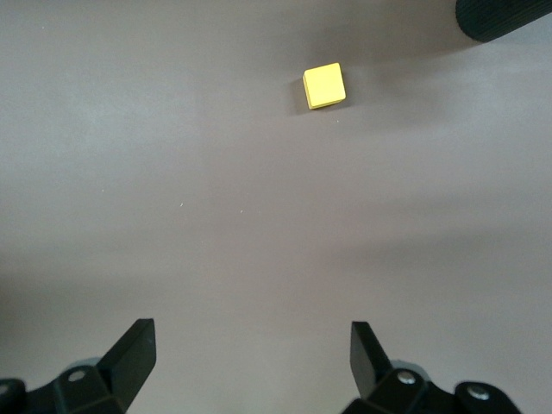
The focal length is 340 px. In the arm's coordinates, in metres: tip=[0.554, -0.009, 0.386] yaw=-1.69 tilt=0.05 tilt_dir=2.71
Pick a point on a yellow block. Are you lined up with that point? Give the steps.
Yellow block: pixel (323, 81)
Where the gripper would land: (272, 206)
Offset right in the image ≈ 0.074 m
Offset up in the image ≈ 0.184 m
Image right, in the arm's axes = (cos(yaw), sin(yaw)) = (cos(-1.69), sin(-1.69)) = (-0.119, -0.993)
Image up, in the arm's axes = (-sin(yaw), cos(yaw)) = (0.993, -0.119)
Move = offset right × image right + offset up × image up = 0.074 × (-0.119, -0.993) + 0.184 × (0.993, -0.119) = (0.174, -0.095) m
Goal = tip + move = (0.554, -0.009) + (0.174, -0.095) = (0.728, -0.104) m
Length of the move = √(0.174² + (-0.095)²) = 0.198 m
Lined up (within 0.02 m)? 0.198 ≥ 0.02, so no
